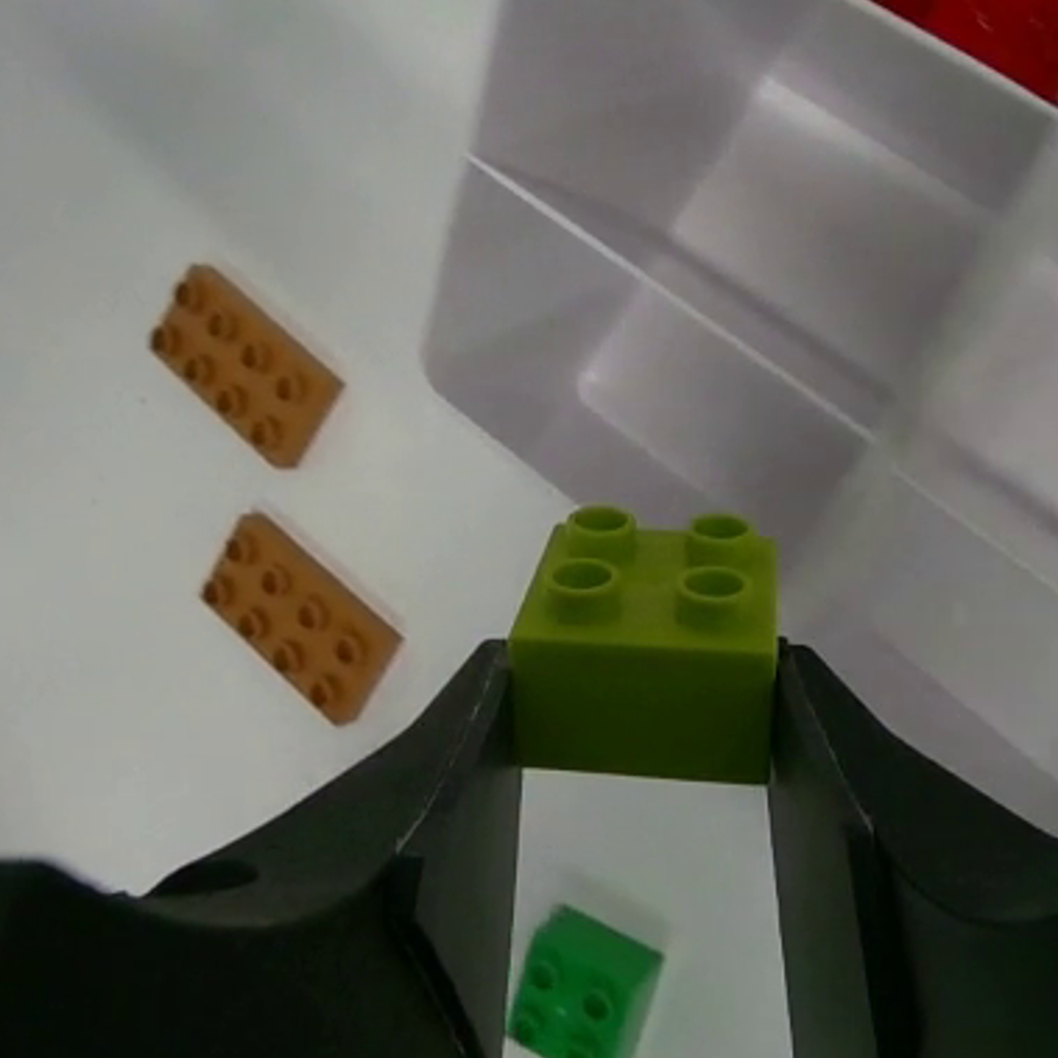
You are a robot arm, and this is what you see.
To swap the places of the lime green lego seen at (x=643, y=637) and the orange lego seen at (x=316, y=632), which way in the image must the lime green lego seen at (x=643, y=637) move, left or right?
left
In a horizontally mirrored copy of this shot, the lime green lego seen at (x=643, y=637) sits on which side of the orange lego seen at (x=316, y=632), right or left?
left
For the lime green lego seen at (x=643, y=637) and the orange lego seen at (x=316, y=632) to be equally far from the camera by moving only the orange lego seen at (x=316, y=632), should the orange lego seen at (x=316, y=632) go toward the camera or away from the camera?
toward the camera
